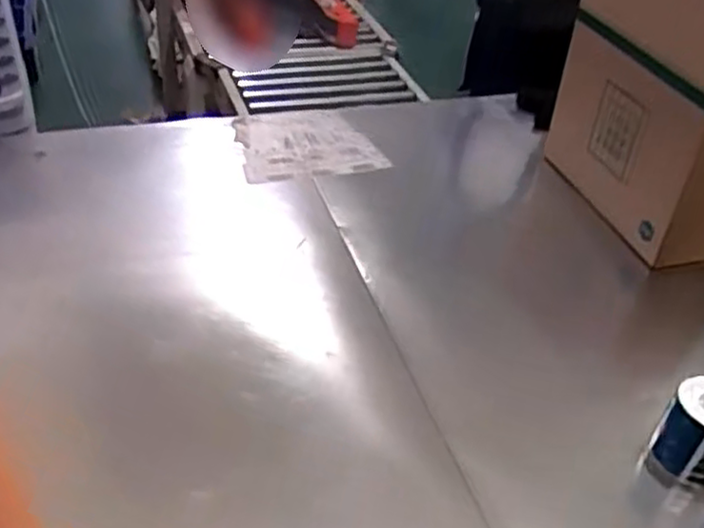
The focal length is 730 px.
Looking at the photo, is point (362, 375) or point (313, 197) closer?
point (362, 375)

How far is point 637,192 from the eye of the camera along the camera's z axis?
1323 millimetres

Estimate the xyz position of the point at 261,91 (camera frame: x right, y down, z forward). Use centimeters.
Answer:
(-25.1, -47.5, 203.9)

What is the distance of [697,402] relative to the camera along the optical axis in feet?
2.899

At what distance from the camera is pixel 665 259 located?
1.266 meters

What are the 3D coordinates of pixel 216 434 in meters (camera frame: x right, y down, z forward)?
(-0.187, 0.235, 0.998)

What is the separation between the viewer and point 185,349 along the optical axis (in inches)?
44.43

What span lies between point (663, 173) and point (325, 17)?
4.252ft

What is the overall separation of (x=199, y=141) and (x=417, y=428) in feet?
2.713

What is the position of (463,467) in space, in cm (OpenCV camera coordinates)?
(14.4, 26.5, 94.3)

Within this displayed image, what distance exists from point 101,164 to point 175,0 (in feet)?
4.203

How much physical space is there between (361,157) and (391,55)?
854 millimetres

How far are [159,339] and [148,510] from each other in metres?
0.315

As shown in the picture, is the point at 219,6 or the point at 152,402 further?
the point at 219,6

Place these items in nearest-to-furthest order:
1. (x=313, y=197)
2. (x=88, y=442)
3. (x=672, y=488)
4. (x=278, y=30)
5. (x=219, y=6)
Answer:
1. (x=672, y=488)
2. (x=88, y=442)
3. (x=313, y=197)
4. (x=278, y=30)
5. (x=219, y=6)

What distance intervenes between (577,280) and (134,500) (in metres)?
0.904

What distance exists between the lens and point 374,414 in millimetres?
1005

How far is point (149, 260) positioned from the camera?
4.224ft

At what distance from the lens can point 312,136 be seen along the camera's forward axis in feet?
4.856

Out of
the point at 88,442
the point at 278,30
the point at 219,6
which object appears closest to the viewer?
the point at 88,442

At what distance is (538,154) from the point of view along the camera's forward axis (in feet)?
5.154

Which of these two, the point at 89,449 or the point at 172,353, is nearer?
the point at 89,449

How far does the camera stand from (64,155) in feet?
4.595
